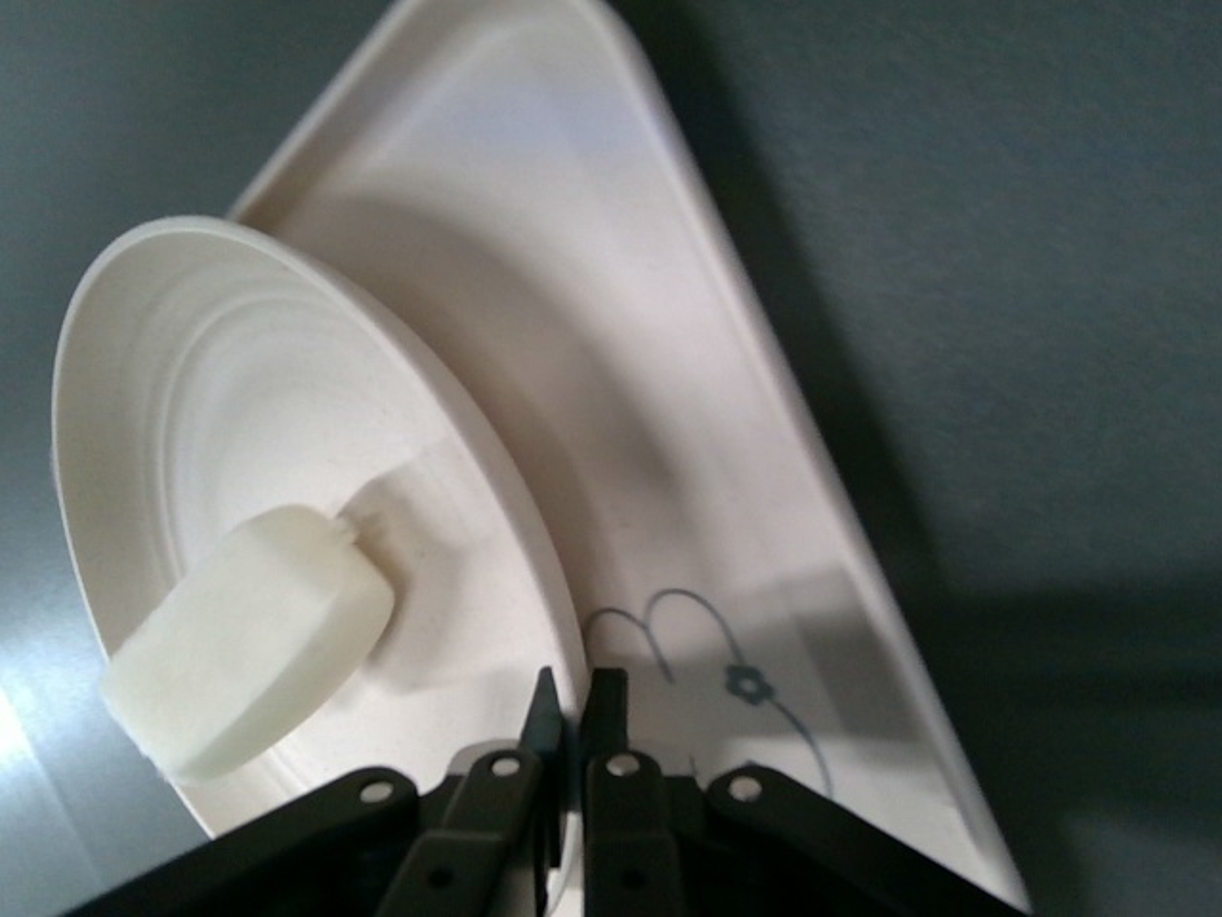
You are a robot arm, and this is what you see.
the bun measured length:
7.1 cm
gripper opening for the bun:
4.8 cm
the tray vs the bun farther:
the bun
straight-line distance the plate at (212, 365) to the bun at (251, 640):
7.7 cm
